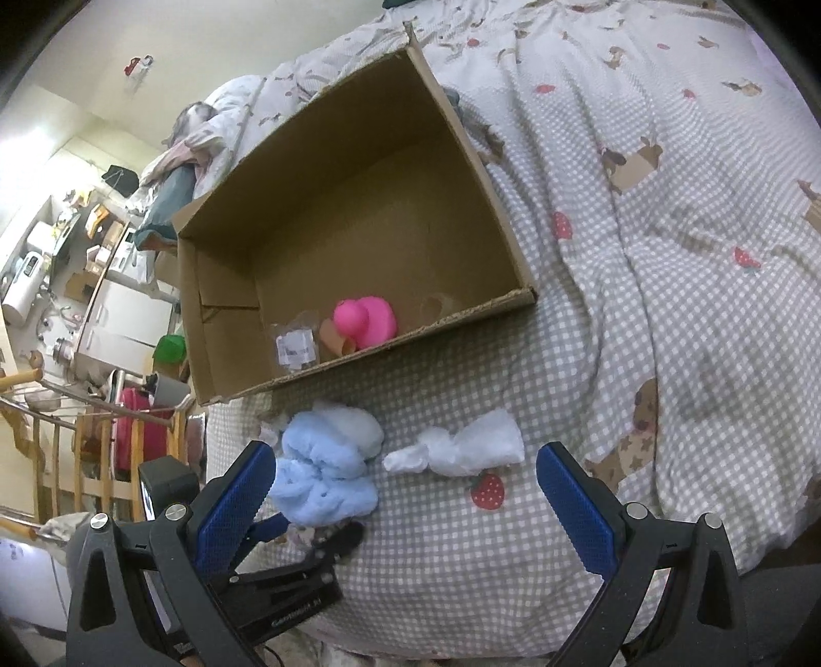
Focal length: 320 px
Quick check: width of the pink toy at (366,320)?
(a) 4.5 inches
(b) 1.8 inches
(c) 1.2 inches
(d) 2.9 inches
b
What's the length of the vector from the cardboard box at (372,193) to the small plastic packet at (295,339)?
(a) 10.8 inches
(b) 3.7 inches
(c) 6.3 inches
c
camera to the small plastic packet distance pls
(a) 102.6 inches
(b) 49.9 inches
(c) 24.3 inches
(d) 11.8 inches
d
